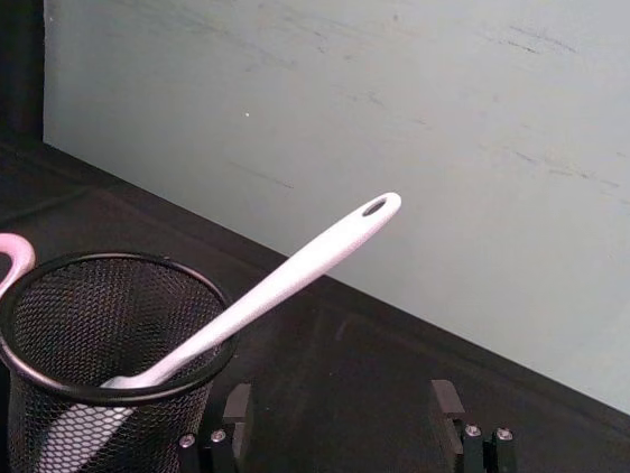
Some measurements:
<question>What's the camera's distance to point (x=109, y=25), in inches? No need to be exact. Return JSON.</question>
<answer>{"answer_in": 29}</answer>
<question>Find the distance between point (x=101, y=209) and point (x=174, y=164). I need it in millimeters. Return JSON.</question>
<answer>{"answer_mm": 411}</answer>
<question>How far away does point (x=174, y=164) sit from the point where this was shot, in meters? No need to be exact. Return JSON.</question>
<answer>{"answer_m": 0.81}</answer>
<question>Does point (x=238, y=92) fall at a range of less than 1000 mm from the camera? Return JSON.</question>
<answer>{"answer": true}</answer>
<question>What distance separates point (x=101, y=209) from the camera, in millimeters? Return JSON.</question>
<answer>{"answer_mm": 415}</answer>
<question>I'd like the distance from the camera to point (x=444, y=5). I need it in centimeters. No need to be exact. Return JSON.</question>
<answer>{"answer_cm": 59}</answer>
